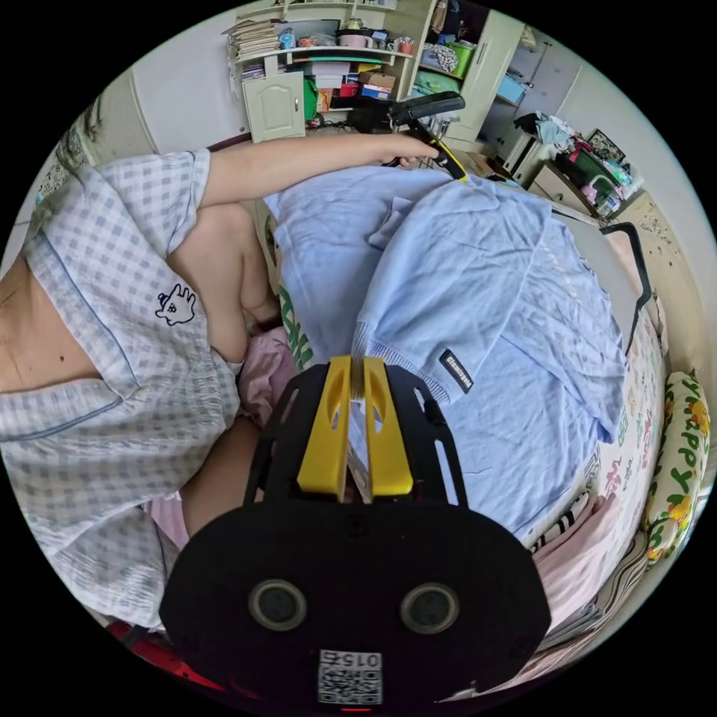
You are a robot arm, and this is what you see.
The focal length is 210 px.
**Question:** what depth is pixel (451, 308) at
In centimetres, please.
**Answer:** 21.3 cm.

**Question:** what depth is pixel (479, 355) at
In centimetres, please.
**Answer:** 20.8 cm.

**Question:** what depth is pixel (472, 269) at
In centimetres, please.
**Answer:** 22.7 cm.

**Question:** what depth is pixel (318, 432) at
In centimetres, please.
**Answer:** 7.4 cm.

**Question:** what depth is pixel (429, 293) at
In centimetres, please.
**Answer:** 21.1 cm.

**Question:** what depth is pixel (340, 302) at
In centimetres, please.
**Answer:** 21.8 cm.

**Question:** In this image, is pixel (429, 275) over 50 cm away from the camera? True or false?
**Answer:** False.

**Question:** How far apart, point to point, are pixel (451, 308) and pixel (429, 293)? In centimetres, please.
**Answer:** 3.0 cm.

